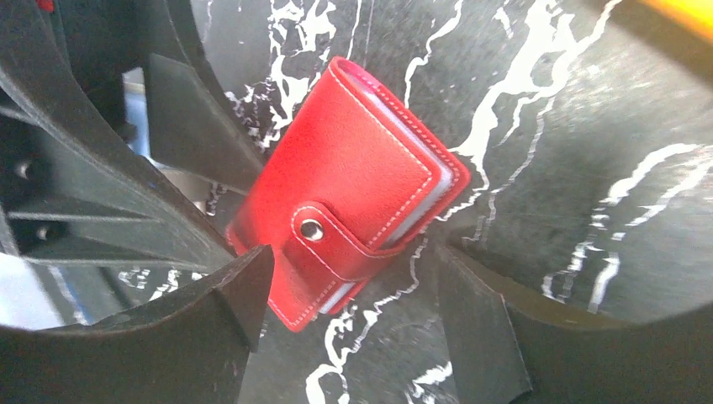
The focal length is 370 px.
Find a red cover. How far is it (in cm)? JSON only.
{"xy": [347, 177], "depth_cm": 12.9}
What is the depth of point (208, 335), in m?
0.092
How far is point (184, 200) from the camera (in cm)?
14.5
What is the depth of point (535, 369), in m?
0.062
